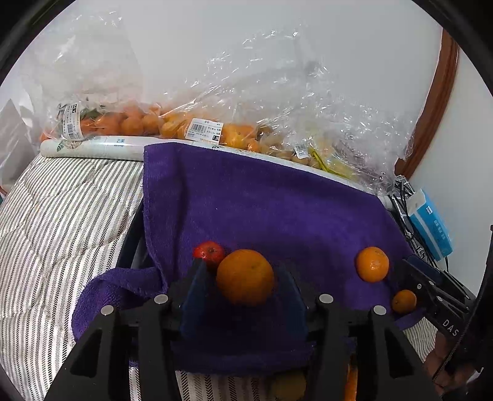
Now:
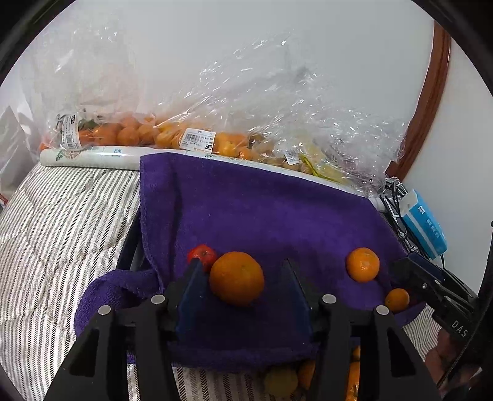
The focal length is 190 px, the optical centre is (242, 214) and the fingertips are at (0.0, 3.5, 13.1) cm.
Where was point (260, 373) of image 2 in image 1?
[268, 377]
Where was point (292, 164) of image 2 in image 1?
[301, 158]
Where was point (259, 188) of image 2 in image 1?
[269, 181]
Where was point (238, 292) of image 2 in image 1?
[246, 292]
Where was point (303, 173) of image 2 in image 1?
[313, 167]
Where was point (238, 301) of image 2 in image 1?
[246, 301]
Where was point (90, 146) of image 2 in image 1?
[92, 135]
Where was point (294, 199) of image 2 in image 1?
[304, 194]
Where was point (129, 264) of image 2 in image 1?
[130, 261]
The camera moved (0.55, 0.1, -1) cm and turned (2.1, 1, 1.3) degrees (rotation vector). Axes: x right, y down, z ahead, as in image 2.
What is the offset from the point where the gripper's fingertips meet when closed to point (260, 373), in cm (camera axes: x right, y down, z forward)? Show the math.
Match in image 1: (268, 377)
Lens distortion: too large to triangulate
Estimated depth ≈ 10.4 cm
Right of the camera ≈ 1.3 cm
Down from the camera ≈ 11.9 cm
Offset = (right, down, depth) - fingertips = (1.3, 11.9, 10.4) - (0.0, 3.5, 13.1) = (1.3, 8.4, -2.7) cm
Between the fingers? no
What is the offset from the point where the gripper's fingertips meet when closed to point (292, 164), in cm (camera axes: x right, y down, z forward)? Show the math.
Match in image 1: (301, 158)
Lens distortion: small
With the camera's turn undone = (301, 158) rotated by (-2.1, -1, -1.3) degrees = (296, 164)
Shift in x = 296 - 292 = 4 px, too small to triangulate
Estimated depth ≈ 29.5 cm
Right of the camera ≈ 8.1 cm
Down from the camera ≈ -8.1 cm
Offset = (right, down, depth) - fingertips = (8.1, -8.1, 29.5) - (0.0, 3.5, 13.1) = (8.1, -11.6, 16.4) cm
Between the fingers? no
